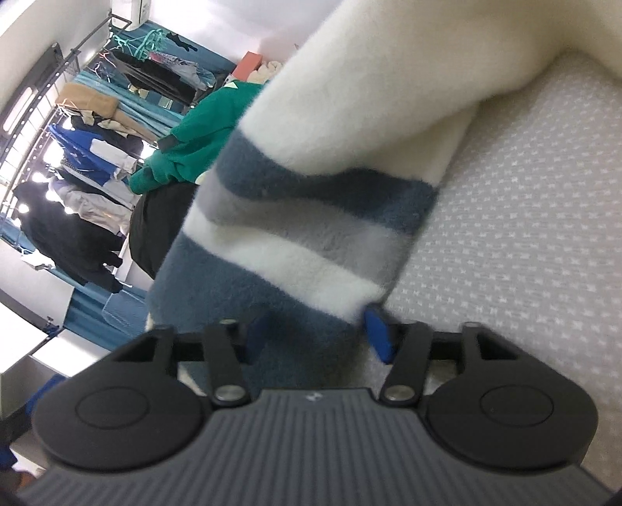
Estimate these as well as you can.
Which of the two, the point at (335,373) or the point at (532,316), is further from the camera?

point at (335,373)

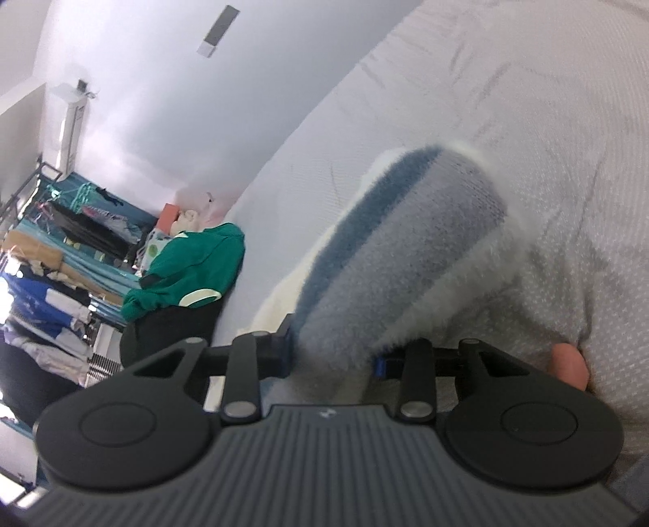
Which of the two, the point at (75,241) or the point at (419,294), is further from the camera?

point at (75,241)

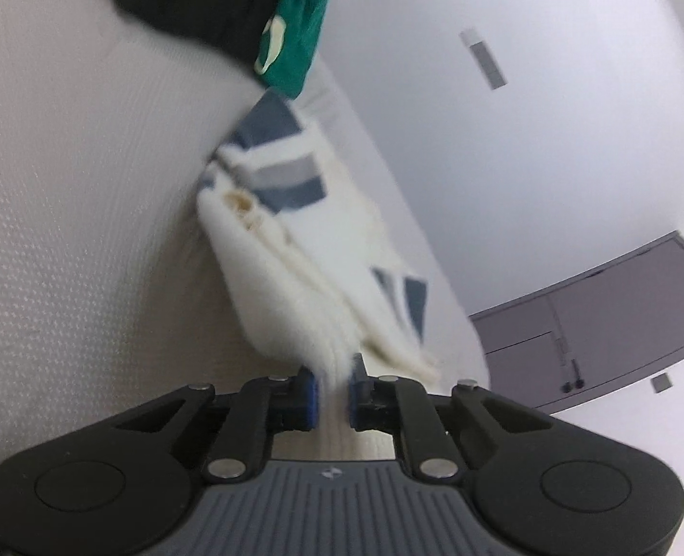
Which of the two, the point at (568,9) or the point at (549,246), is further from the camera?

point at (549,246)

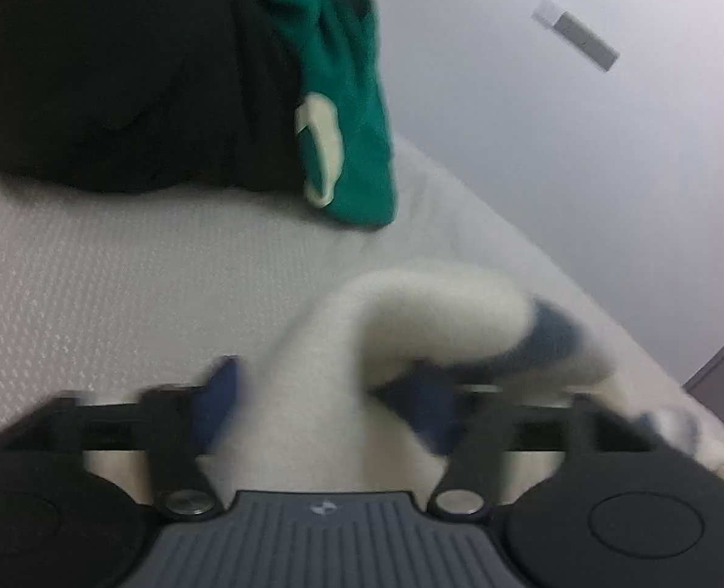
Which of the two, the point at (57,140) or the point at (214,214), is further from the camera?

point at (214,214)

